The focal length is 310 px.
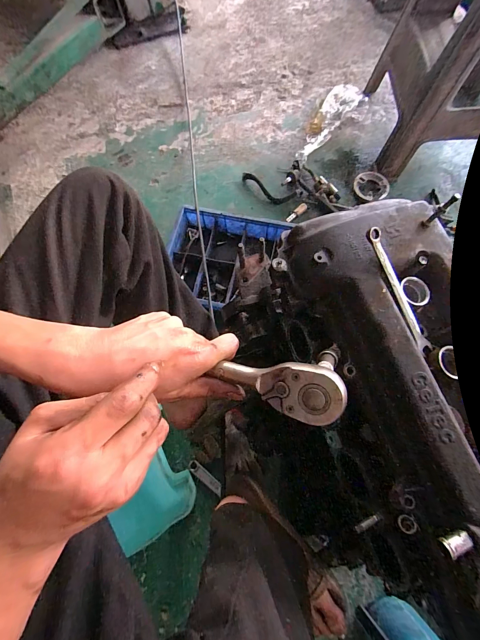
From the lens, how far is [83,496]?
159 millimetres

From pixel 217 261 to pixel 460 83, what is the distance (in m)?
0.842

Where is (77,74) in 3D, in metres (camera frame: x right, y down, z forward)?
(-0.722, -1.091, 1.358)

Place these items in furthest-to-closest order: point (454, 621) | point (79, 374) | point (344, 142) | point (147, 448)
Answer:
point (344, 142), point (454, 621), point (79, 374), point (147, 448)

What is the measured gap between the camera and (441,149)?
1166 millimetres

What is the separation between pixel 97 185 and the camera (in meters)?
0.422

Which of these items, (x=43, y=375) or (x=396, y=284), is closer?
(x=43, y=375)

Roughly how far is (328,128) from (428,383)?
4.063 feet

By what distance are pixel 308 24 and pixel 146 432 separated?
200.2 cm

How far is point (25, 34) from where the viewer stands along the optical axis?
148.3 cm

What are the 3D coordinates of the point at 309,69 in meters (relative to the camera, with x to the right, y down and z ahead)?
(0.300, -1.089, 1.328)

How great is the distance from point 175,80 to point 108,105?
0.311m

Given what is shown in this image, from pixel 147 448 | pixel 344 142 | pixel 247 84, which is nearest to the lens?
pixel 147 448

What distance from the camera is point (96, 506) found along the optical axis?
6.49 inches

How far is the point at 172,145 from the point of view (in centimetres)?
122.6

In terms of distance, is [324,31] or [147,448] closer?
[147,448]

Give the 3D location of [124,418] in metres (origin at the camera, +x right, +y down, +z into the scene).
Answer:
(-0.066, 0.057, 0.176)

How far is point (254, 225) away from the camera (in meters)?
1.016

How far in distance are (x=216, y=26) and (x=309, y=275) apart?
173.4 cm

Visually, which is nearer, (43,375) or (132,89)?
(43,375)

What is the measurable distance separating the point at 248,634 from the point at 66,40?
189.8cm

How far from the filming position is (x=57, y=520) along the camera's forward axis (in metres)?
0.165

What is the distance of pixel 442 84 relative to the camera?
0.879 metres
